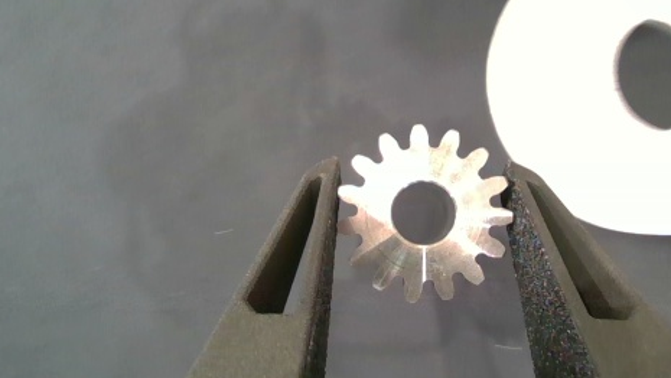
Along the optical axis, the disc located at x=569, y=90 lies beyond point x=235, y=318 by 11.2 centimetres.
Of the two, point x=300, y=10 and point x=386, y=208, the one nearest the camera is point x=386, y=208.
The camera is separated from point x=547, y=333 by 8.7 centimetres.
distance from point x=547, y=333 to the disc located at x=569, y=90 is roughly 13.6 centimetres
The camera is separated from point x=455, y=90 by 20.5 centimetres.
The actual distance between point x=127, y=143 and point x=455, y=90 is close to 15.4 centimetres.
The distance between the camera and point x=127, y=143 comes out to 22.9 centimetres.
